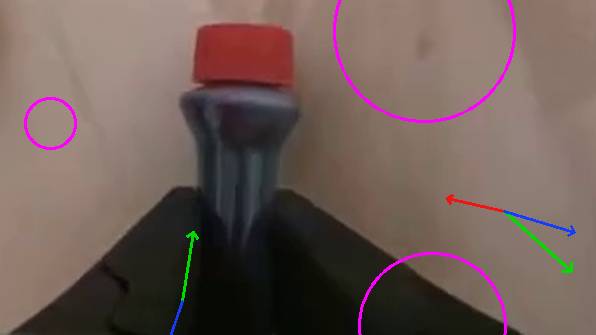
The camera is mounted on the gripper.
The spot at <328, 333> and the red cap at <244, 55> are 4.0 centimetres apart.
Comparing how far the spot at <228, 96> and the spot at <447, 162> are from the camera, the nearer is the spot at <228, 96>.
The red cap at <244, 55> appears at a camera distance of 9.2 centimetres.
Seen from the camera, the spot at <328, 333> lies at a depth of 7.5 centimetres.
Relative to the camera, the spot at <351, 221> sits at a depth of 11.1 centimetres.
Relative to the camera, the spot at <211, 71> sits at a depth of 9.2 centimetres.
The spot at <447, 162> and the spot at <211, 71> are 4.4 centimetres apart.
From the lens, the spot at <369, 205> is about 11.1 centimetres away.
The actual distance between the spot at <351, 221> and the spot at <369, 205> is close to 0.4 centimetres.
